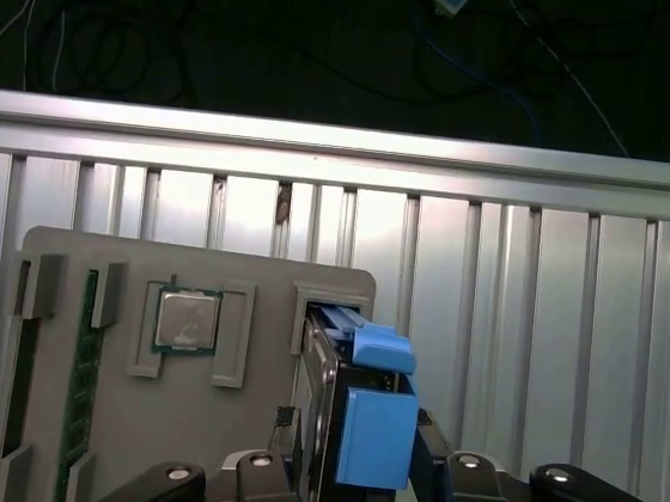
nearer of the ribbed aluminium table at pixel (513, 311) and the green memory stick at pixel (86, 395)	The green memory stick
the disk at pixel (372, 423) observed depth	13 cm
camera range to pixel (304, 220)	29 cm
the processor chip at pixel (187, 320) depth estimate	27 cm
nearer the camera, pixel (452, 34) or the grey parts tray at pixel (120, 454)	The grey parts tray at pixel (120, 454)
